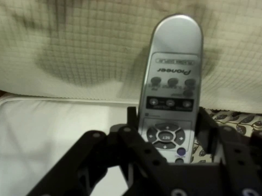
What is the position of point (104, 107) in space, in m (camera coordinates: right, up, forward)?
(-0.047, -0.017, 0.361)

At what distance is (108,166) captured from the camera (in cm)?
12.0

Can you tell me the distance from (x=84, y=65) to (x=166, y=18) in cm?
10.0

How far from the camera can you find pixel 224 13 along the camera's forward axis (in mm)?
169

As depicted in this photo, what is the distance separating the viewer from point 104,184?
36.2 cm

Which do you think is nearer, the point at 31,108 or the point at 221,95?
the point at 221,95

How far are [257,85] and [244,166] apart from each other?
0.564 feet

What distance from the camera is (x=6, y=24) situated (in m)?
0.17

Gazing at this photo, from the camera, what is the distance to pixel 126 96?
0.999 feet

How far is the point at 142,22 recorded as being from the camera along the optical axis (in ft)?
0.56

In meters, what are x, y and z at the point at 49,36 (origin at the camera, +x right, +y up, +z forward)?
(-0.074, 0.056, 0.181)

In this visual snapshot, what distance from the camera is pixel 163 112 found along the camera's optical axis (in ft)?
0.50

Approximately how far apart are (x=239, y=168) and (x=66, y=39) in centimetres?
16.5

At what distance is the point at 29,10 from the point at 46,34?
0.072 feet

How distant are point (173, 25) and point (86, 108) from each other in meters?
0.25

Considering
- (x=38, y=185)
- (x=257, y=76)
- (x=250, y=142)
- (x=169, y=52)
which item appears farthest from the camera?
(x=257, y=76)

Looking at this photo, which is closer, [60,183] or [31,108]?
[60,183]

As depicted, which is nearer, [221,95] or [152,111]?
[152,111]

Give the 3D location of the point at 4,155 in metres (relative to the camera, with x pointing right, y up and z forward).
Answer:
(-0.214, -0.097, 0.336)

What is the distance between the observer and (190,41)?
0.14 meters

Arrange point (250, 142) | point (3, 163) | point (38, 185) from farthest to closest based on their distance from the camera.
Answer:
point (3, 163)
point (250, 142)
point (38, 185)

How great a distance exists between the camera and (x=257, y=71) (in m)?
0.21
